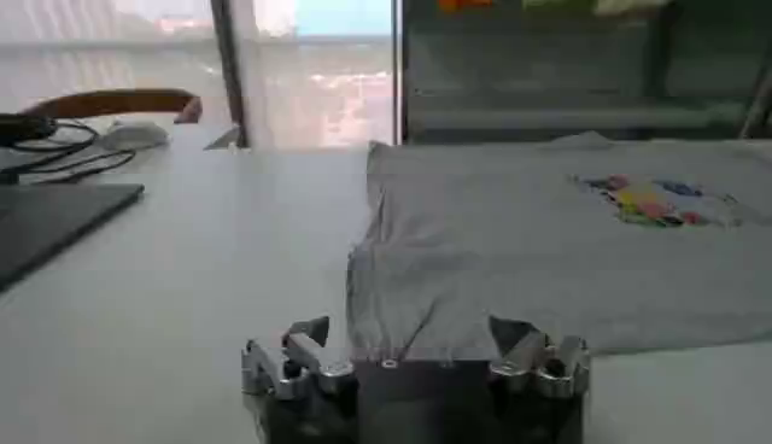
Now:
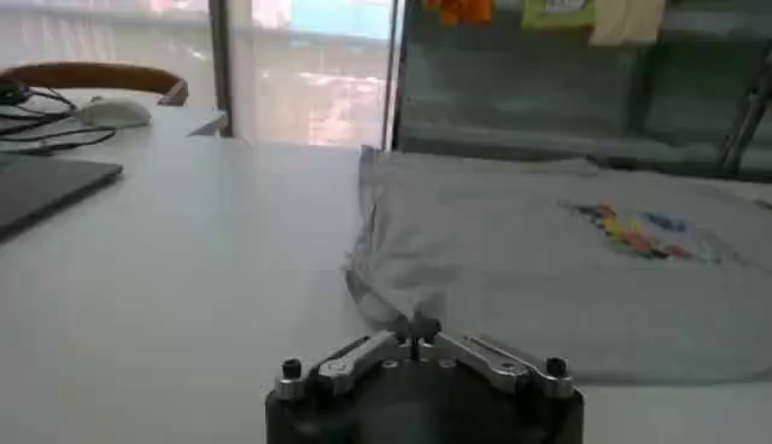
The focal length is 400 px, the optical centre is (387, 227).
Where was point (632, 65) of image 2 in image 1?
[645, 30]
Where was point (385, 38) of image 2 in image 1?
[389, 32]
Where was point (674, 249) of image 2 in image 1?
[690, 215]
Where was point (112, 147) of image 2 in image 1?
[133, 169]
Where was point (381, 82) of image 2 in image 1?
[389, 76]
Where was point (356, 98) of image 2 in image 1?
[367, 95]
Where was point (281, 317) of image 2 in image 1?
[296, 314]
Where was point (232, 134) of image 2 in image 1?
[246, 144]
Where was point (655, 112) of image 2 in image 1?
[673, 76]
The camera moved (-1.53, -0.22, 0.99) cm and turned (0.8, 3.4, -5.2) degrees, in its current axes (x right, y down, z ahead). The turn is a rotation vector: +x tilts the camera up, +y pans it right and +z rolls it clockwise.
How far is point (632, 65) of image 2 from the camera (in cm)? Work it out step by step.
In image 1: (645, 30)
Lens distortion: small
With the camera's turn undone = (645, 30) rotated by (-0.8, -3.4, 5.2) degrees = (627, 66)
Parallax in x = 627 - 632 = -5 px, too small to triangulate
Depth: about 145.6 cm
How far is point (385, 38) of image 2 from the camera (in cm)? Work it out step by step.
In image 1: (389, 32)
Lens distortion: small
With the camera's turn undone = (389, 32) rotated by (-0.8, -3.4, 5.2) degrees = (383, 39)
Parallax in x = 383 - 385 = -2 px, too small to triangulate
Depth: about 158.0 cm
